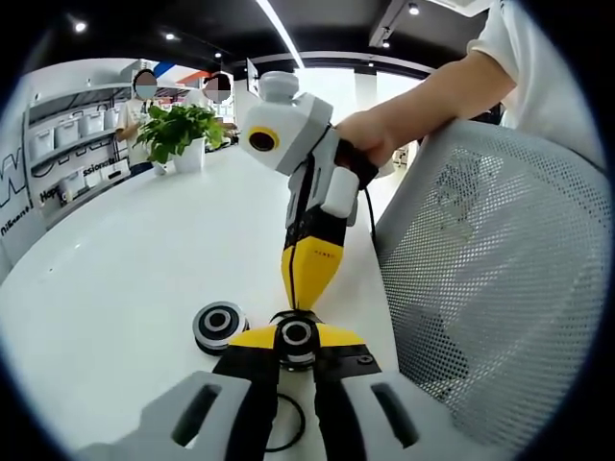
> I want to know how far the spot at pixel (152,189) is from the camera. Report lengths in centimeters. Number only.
53.0
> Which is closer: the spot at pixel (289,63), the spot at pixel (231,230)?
spot at pixel (231,230)
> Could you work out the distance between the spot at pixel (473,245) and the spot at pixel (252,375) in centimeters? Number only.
19.2
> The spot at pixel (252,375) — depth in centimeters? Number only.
6.0
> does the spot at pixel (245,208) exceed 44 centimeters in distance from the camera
nope
